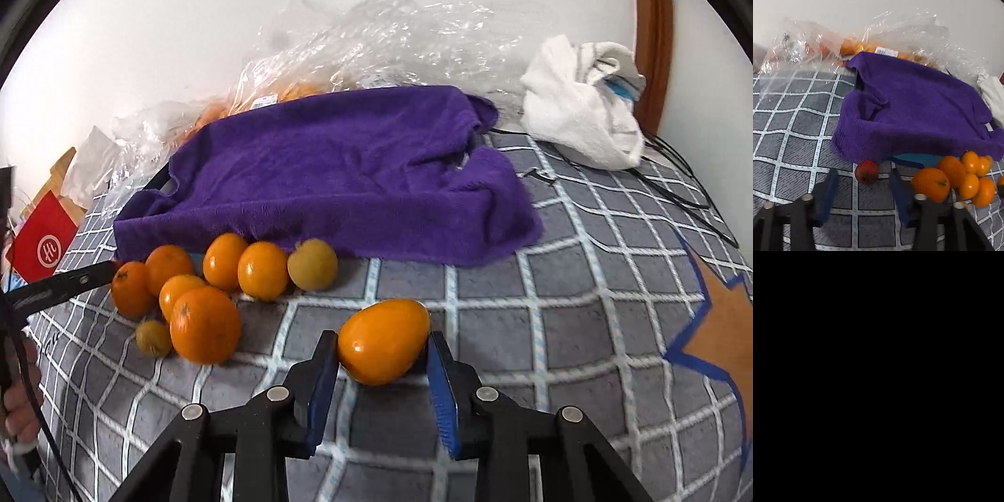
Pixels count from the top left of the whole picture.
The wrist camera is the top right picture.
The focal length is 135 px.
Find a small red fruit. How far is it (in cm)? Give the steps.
Pixel: (867, 172)
Edges: (854, 172), (879, 172)
Size in the image = 879 - 854 = 25 px
True size ≈ 2.3 cm
Depth = focal length × true size / size in the image = 135 × 2.3 / 25 = 12.4 cm
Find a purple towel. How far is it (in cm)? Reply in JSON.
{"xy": [912, 114], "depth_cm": 19.4}
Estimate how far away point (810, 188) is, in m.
0.115
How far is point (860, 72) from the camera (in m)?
0.189
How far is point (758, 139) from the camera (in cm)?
13.4
